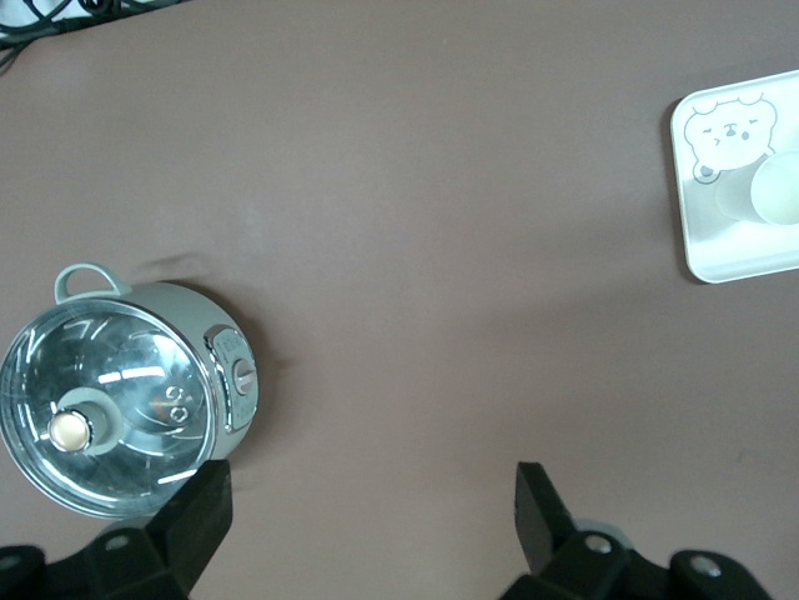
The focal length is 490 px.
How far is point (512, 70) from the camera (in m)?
0.563
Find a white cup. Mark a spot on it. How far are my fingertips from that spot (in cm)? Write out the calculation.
Where the fingertips would meet: pixel (373, 488), depth ~ 16.4 cm
White cup: pixel (758, 193), depth ~ 48.6 cm
Forward = object depth - fingertip depth = 48.6 - 16.4 = 32.2 cm
Right of the fingertips ~ 37.0 cm
Down from the fingertips ~ -17.6 cm
Distance = sqrt(forward**2 + right**2 + down**2) = sqrt(32.2**2 + 37.0**2 + (-17.6)**2) = 52.1 cm
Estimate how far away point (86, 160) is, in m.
0.605
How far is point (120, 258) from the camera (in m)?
0.620
